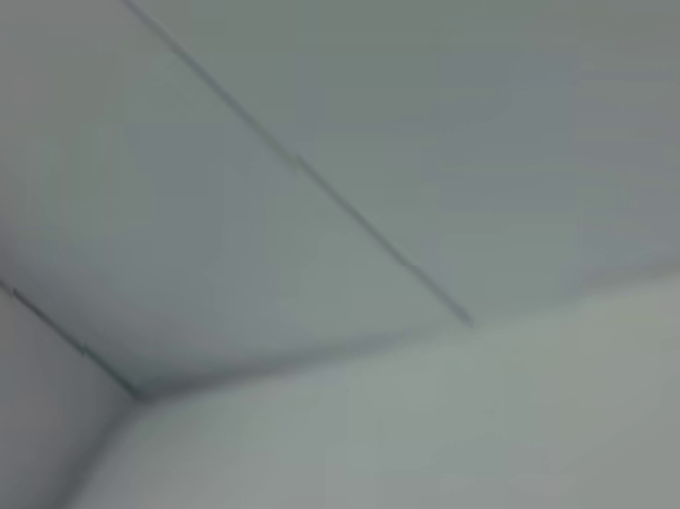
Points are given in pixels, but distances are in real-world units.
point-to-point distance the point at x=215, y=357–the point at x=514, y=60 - 0.405 meters
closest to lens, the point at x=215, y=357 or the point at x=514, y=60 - the point at x=514, y=60
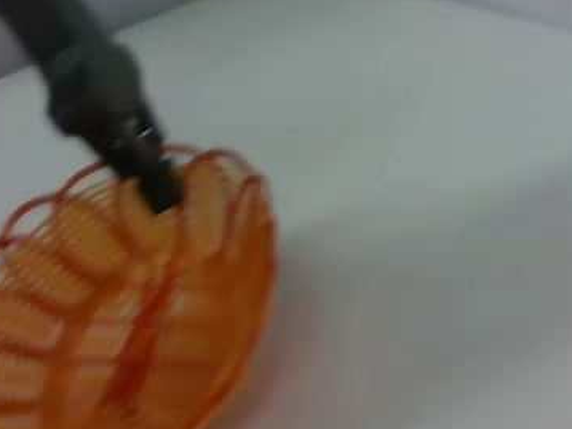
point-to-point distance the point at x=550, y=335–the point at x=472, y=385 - 0.041 meters
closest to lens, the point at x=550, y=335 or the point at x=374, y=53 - the point at x=550, y=335
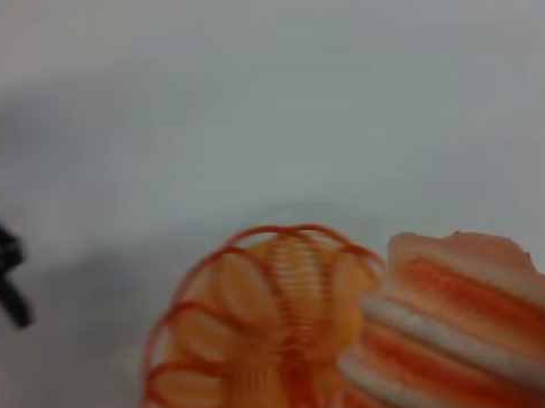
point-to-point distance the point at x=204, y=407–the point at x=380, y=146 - 0.187 meters
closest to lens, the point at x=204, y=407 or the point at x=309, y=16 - the point at x=204, y=407
